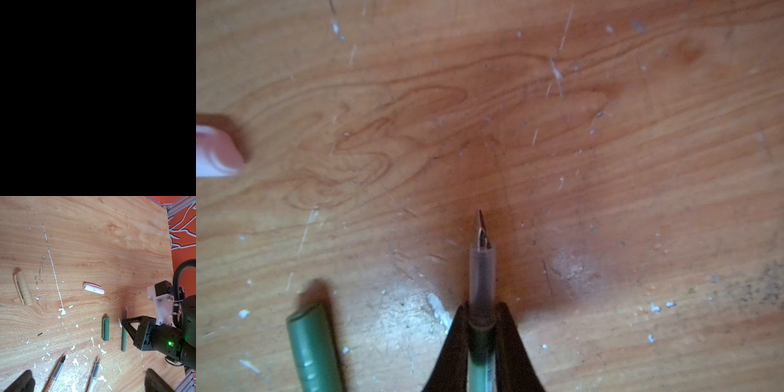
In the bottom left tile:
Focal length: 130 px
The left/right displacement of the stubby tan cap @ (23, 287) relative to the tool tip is 4.4 inches left.
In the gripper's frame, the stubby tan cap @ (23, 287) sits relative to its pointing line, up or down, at 0.5 inches up.
